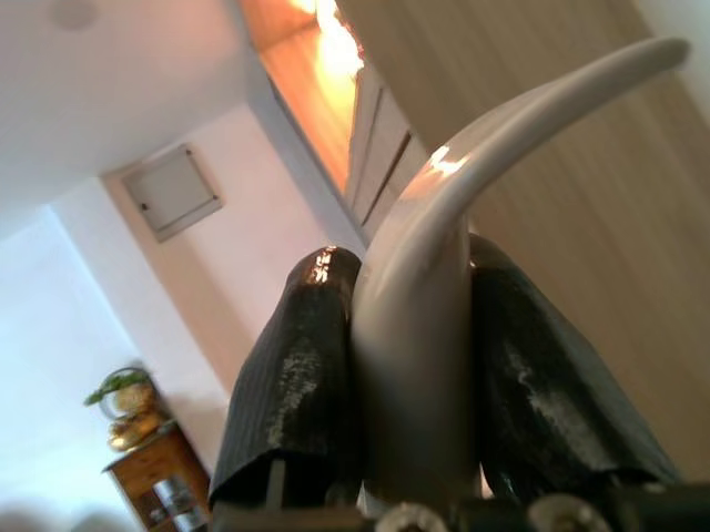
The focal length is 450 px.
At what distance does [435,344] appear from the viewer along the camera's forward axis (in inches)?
2.52

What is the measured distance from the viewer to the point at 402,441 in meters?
0.067

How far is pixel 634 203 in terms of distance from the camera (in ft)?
2.547

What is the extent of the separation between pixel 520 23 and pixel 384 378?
91.5 centimetres

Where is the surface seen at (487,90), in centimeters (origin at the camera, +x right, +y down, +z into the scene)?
(23.7, -30.4, 80.3)

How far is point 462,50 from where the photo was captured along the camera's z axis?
2.655 ft

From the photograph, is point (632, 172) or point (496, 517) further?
point (632, 172)

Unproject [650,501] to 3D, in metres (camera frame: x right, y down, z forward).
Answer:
(0.047, 0.038, 0.071)

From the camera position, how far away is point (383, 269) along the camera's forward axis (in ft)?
0.210

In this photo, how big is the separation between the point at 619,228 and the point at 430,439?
842 millimetres

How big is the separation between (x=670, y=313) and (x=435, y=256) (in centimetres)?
89.8

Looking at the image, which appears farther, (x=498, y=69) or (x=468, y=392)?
(x=498, y=69)

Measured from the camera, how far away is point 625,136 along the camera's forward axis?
77.7 cm

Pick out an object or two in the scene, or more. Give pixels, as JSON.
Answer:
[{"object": "brush handle", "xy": [488, 154]}]

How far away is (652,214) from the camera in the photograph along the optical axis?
30.60 inches

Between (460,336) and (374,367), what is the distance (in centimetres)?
1.3

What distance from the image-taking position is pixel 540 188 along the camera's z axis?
0.770 metres
